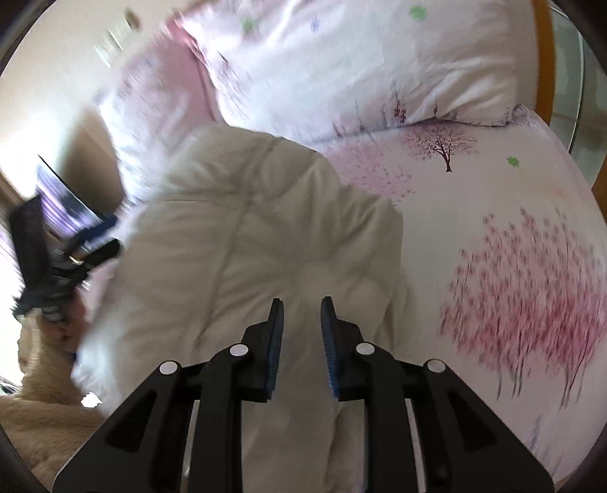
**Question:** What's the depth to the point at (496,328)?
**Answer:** Around 15.5cm.

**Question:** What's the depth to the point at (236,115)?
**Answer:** Around 38.2cm.

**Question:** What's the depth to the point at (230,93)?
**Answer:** Around 35.0cm.

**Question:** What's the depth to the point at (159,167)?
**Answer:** Around 45.9cm.

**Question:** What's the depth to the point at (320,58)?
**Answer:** Around 25.2cm.

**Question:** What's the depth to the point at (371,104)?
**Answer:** Around 28.9cm.

